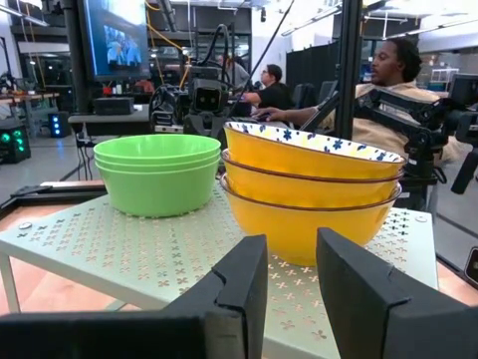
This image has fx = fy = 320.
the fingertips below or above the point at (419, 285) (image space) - above
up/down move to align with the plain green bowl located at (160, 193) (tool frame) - 4.9 cm down
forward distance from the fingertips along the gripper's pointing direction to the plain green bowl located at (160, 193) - 16.2 cm
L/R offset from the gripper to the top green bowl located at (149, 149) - 13.3 cm to the left
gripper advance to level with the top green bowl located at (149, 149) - 25.8 cm
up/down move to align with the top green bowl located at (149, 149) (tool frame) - 3.3 cm down
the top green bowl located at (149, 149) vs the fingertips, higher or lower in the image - higher
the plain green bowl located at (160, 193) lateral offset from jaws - 9.4 cm to the left
